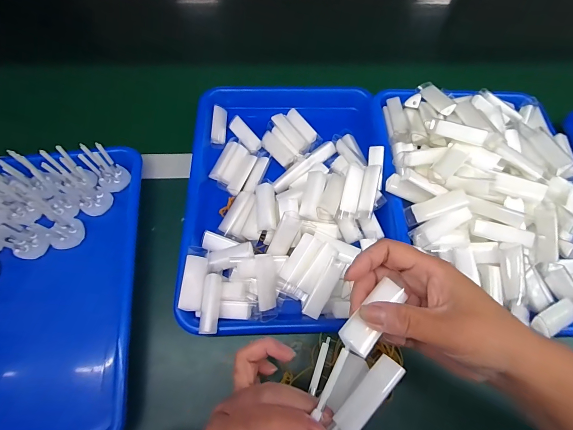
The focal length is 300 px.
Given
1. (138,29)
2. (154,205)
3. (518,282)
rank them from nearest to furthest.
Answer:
(518,282) < (154,205) < (138,29)

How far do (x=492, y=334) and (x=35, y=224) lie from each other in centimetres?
45.9

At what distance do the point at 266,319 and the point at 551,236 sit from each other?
12.21 inches

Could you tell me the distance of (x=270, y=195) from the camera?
1.172 feet

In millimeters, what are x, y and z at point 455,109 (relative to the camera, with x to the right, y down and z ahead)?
(218, -136, 394)

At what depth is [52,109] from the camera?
0.833 metres

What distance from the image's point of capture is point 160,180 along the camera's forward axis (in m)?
0.402

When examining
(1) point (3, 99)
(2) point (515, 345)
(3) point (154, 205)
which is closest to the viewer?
(2) point (515, 345)

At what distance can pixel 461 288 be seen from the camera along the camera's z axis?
200 mm

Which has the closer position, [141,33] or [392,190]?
[392,190]

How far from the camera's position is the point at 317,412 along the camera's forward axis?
0.191 meters

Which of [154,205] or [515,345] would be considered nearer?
[515,345]

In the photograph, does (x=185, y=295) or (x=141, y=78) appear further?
(x=141, y=78)

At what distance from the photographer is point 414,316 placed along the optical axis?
0.625 ft

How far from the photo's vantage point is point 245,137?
0.423 metres

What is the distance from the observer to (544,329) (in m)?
0.290

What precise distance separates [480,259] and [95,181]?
17.78 inches

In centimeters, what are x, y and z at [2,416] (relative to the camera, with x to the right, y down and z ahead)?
(-26.9, 19.1, 28.8)

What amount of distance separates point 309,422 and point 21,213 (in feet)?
1.273

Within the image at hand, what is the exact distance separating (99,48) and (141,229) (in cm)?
79.0

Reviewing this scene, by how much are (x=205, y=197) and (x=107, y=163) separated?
126 mm

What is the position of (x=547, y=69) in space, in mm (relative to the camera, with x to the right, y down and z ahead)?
(863, -481, 1006)

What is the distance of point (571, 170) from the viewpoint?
38.0 centimetres
